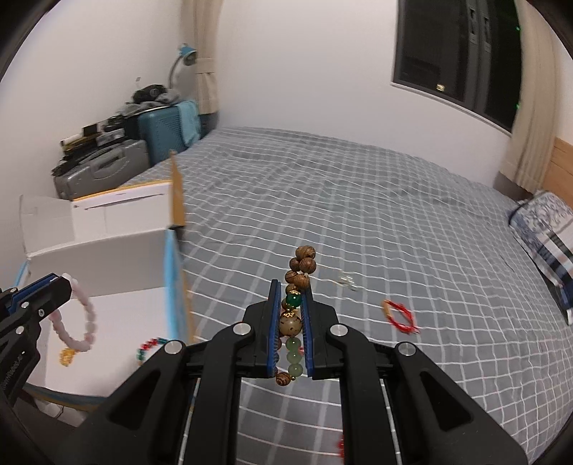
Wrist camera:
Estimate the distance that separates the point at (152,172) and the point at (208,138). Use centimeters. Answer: approx 40.0 cm
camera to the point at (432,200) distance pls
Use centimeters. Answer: The camera is 76.7 cm from the point at (432,200).
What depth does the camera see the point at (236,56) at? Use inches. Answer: The depth is 36.0 in.
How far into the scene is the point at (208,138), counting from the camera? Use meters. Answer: It's roughly 1.026 m from the lens.
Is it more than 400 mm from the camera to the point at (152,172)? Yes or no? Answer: yes
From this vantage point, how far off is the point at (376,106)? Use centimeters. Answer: About 92.1 cm.
